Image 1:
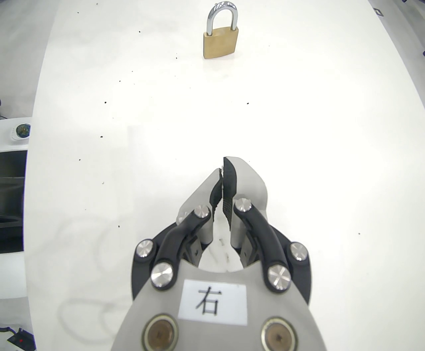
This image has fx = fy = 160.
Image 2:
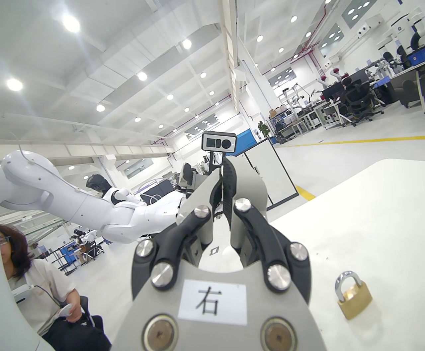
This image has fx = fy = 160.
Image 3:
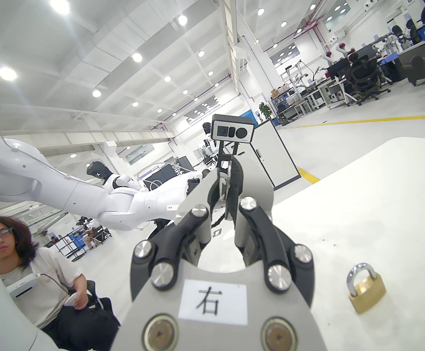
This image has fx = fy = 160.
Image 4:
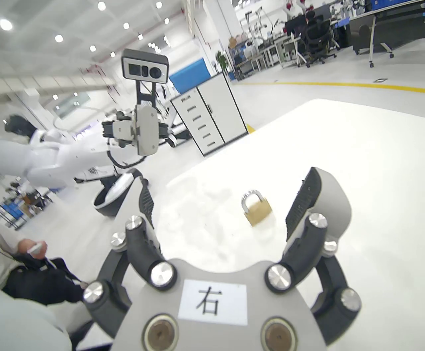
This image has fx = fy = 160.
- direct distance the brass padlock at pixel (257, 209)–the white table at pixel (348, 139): 237 millimetres.
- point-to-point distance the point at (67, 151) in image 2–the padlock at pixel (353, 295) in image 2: 6052 millimetres.
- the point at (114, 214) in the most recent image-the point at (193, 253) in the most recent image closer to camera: The point at (193, 253) in the most recent image.
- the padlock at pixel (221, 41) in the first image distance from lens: 195 millimetres.
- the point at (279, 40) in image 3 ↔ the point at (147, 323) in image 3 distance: 8000 millimetres.
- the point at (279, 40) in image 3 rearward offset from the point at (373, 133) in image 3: 3809 millimetres.
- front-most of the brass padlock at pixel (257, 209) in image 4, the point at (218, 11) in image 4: The brass padlock at pixel (257, 209) in image 4.
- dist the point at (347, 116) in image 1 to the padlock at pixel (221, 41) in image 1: 196 millimetres.
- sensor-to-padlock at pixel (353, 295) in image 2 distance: 187 millimetres.
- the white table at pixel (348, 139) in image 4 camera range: 312 millimetres.
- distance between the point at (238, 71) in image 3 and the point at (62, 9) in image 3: 4870 millimetres.
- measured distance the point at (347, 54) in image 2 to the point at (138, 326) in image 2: 8013 millimetres.
